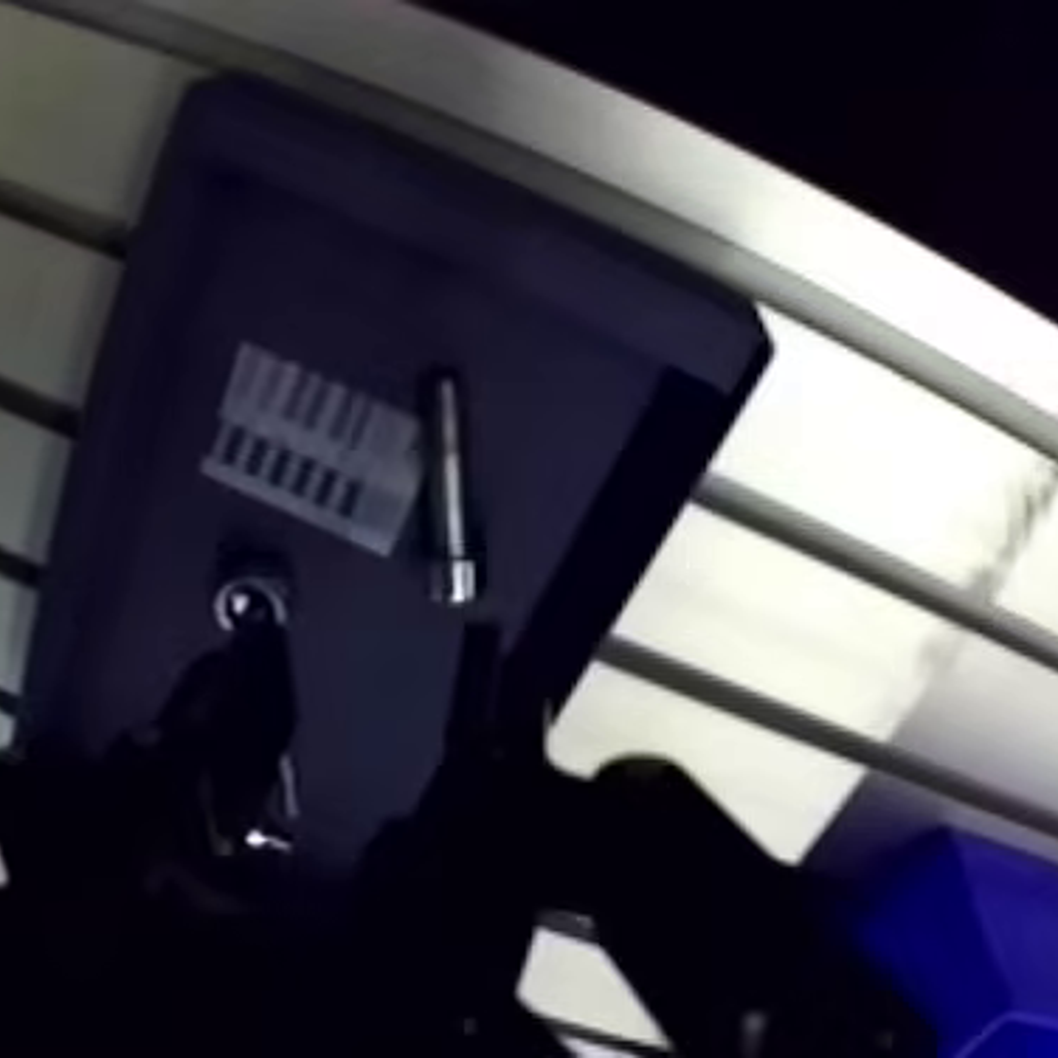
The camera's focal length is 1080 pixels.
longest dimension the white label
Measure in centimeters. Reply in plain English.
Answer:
It's about 4.9 centimetres long.
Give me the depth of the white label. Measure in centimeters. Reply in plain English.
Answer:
About 24.2 centimetres.
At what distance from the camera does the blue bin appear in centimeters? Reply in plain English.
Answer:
Estimated at 25.7 centimetres.
